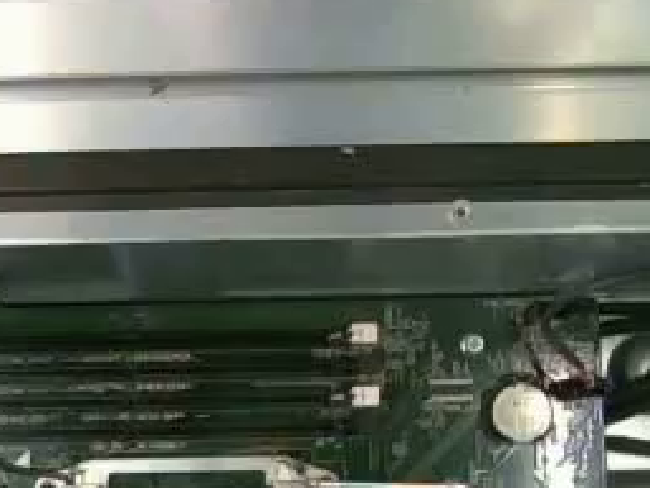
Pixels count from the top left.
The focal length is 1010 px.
sensor-to-surface at (x=499, y=337) distance (meters):
0.355
3D distance between the surface at (x=173, y=466) and the surface at (x=178, y=193) (meters):
0.158
measured distance the surface at (x=342, y=190) to the surface at (x=378, y=362) (meters):
0.138
closer to camera (the surface at (x=342, y=190) vs the surface at (x=173, y=466)):
surface at (x=342, y=190)
distance from camera to the surface at (x=178, y=193) (meters):
0.200
the surface at (x=494, y=372) z distance from camera (meters):
0.353
the surface at (x=494, y=372) distance from the surface at (x=499, y=337) (meters):
0.012
